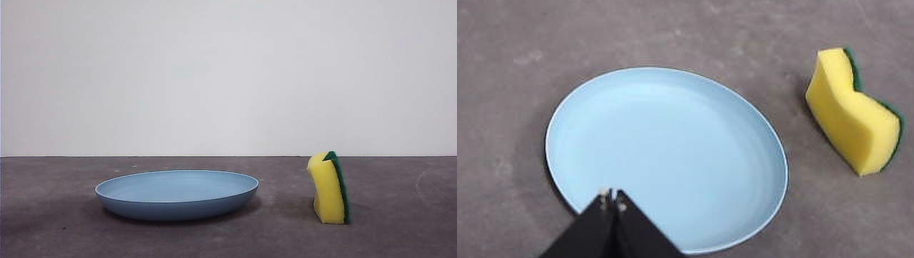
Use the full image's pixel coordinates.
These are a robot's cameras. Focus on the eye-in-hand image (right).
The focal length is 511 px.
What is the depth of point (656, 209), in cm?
40.5
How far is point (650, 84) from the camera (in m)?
0.501
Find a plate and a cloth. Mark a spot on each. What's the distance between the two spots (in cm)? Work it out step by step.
Plate: pixel (666, 156), depth: about 44.6 cm
Cloth: pixel (852, 115), depth: about 43.6 cm
Gap in the image plane: about 16.1 cm
Depth gap = 44.6 - 43.6 = 1.0 cm
Straight-line distance = sqrt(gap in the image plane^2 + depth gap^2) = sqrt(16.1^2 + 1.0^2) = 16.1 cm
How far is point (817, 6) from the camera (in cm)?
66.5
